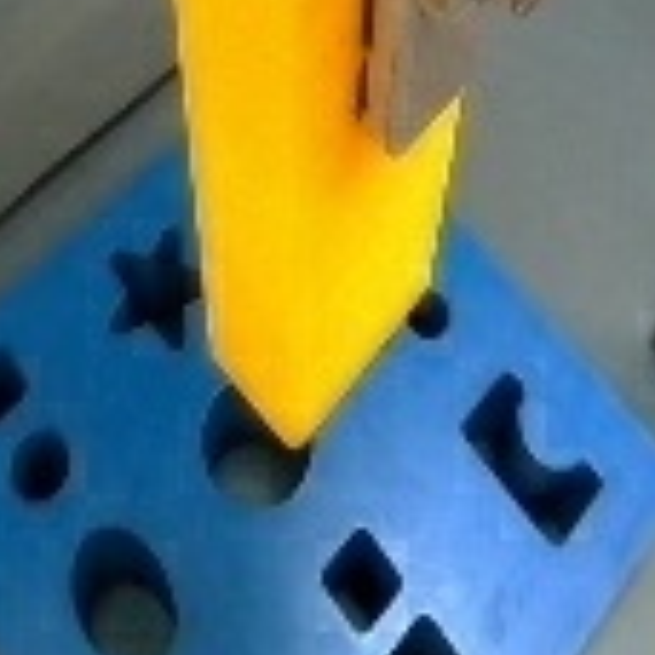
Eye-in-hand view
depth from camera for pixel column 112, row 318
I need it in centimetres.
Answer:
36.7 centimetres.
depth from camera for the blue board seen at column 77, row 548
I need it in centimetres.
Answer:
33.0 centimetres.
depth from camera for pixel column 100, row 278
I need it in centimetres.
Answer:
37.2 centimetres.
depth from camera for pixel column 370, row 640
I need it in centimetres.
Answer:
32.6 centimetres.
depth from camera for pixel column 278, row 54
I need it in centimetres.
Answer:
12.9 centimetres.
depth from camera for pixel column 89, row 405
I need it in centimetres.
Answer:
35.1 centimetres.
